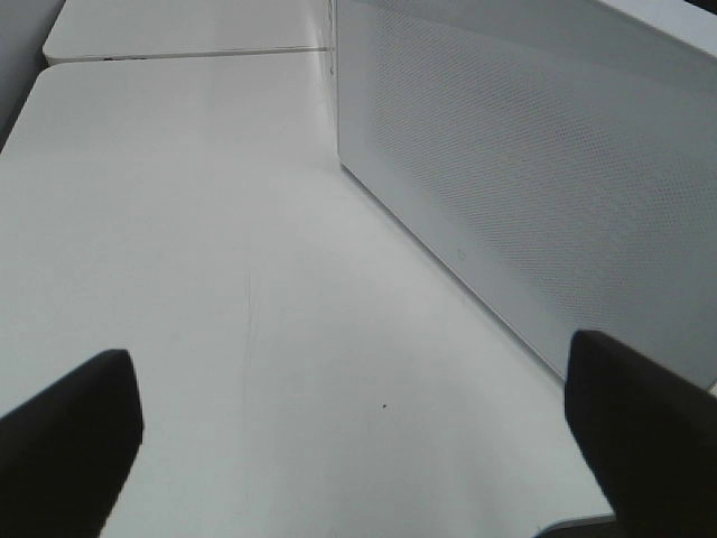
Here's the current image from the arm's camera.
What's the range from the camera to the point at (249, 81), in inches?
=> Approx. 25.4 in
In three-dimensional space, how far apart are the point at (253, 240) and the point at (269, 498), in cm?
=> Approx. 21.5 cm
